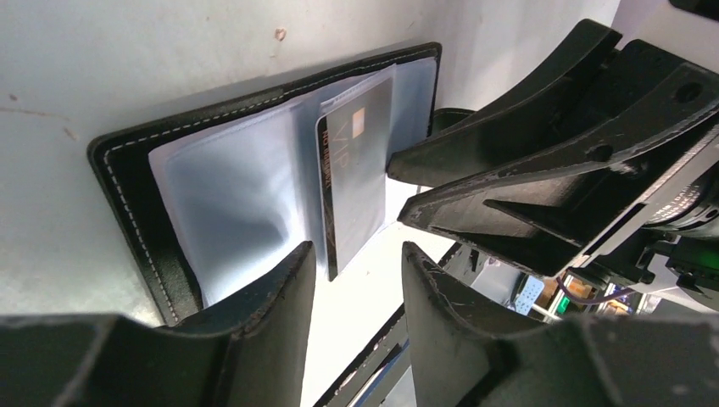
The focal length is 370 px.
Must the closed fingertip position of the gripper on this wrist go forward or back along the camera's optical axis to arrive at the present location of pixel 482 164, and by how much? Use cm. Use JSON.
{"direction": "forward", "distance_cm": 4.5}

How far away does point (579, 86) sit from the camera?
0.578ft

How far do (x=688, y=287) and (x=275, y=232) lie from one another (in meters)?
0.27

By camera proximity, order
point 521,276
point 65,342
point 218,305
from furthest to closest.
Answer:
point 521,276 → point 218,305 → point 65,342

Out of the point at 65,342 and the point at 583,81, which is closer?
the point at 65,342

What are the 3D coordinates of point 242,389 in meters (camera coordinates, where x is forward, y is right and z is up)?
(0.059, -0.020, -0.030)

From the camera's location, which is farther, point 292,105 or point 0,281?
point 292,105

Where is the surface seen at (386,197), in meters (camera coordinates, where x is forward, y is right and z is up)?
(0.206, 0.014, 0.004)

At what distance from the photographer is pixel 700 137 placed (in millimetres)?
130

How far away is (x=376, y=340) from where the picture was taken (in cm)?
31.0

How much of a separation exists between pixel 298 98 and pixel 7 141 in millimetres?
79

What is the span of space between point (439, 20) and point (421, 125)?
0.05 metres

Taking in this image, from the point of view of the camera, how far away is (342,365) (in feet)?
0.91

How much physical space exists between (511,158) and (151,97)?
0.17 metres

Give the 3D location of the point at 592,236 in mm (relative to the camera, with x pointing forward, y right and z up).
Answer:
(159, 101, -14)

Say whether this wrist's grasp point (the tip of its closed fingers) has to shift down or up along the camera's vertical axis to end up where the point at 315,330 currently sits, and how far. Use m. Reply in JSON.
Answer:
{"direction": "down", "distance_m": 0.058}

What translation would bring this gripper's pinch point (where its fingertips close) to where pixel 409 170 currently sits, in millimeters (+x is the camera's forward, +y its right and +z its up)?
(39, 26, 36)

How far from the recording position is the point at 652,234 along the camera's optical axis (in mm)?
354

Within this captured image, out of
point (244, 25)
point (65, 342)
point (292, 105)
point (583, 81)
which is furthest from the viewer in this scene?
point (583, 81)

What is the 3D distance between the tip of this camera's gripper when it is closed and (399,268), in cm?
13.8

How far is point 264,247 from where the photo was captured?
147 millimetres

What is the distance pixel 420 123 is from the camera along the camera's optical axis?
7.65 inches

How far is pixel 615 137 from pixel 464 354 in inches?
5.02

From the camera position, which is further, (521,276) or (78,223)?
(521,276)

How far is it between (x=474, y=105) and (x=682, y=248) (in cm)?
16.8

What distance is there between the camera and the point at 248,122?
0.385 ft

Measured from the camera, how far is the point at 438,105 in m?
0.22
